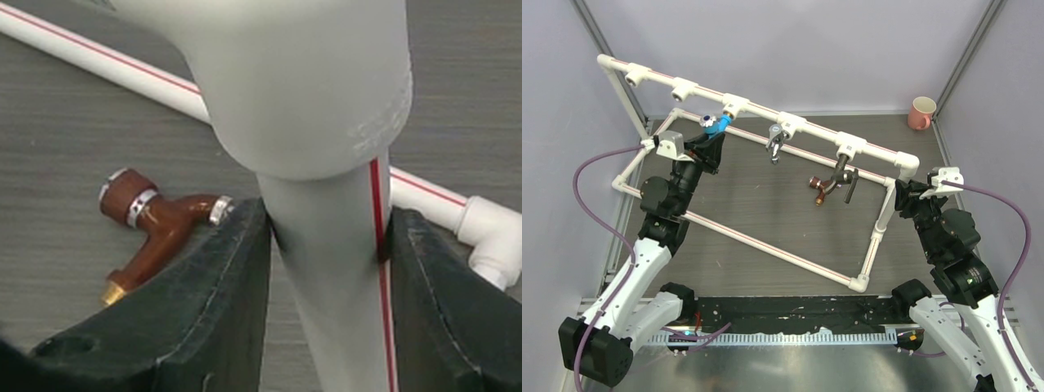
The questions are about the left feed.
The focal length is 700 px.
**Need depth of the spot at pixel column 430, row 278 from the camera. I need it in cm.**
The depth is 10.0 cm.

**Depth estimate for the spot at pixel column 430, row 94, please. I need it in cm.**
Close to 56.3 cm.

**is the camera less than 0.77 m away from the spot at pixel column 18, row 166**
yes

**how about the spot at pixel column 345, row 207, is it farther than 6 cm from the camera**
yes

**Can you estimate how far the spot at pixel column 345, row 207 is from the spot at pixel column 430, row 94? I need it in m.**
They're about 0.467 m apart.

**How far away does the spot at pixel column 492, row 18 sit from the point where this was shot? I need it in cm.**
Depth: 60.3 cm.

